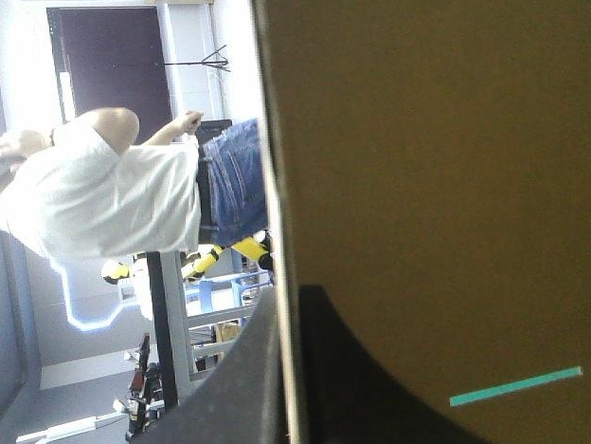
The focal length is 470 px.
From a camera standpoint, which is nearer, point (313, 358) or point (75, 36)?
point (313, 358)

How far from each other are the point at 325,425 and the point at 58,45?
4953 mm

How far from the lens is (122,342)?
481.9cm

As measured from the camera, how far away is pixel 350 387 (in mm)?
75

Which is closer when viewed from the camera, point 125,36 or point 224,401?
point 224,401

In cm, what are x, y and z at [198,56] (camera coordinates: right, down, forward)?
(-97.3, -166.0, 462.5)

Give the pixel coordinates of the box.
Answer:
[427, 166]

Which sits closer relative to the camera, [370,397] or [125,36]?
[370,397]

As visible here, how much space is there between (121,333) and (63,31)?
294.0cm

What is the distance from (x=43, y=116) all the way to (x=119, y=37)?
1.013 meters

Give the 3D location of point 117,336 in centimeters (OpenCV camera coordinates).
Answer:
(-179.0, 114.8, 479.9)

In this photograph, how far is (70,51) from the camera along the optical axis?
13.885 ft

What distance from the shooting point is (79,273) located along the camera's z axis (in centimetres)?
463.2

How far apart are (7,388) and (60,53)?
9.789ft

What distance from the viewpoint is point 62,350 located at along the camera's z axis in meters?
4.660

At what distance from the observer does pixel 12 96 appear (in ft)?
13.568

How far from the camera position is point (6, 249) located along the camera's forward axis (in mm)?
4337

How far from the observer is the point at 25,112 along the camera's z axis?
418.1 cm
